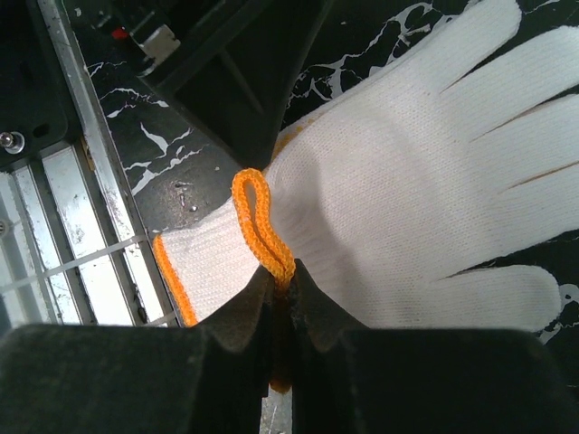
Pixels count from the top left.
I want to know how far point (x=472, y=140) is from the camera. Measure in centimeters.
~17.7 centimeters

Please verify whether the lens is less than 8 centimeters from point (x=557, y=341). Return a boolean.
false

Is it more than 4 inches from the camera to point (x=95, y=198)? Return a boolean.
true

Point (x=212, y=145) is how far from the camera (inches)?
~7.9 inches

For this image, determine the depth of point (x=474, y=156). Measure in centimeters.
~17.6 centimeters

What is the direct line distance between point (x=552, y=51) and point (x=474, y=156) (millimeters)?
~61 millimeters

